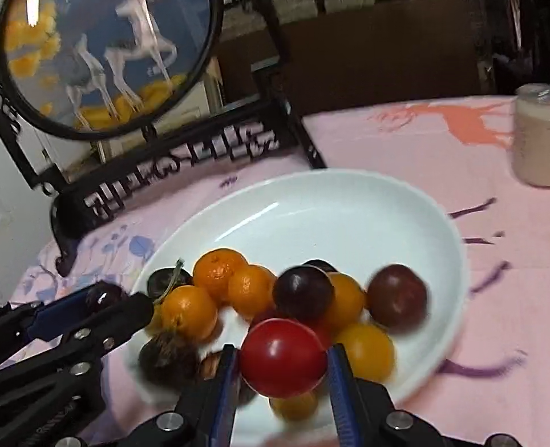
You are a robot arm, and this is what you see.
With pixel <128, 230> as zero, what's the depth of pixel <343, 65>? I need it in mm.
Answer:
561
please estimate depth for pixel <469, 24>
I need it in mm.
Answer:
776
Find the depth of pixel <474, 405>. I need it in mm.
Answer:
149
Is pixel <461, 147> at a shallower depth than pixel <461, 277>?
Answer:
no
Distance, pixel <474, 405> to pixel <461, 147>? I need it in mm.
Answer:
303
Along the viewing direction, how far away is pixel <169, 147>? I need it in mm.
Answer:
440
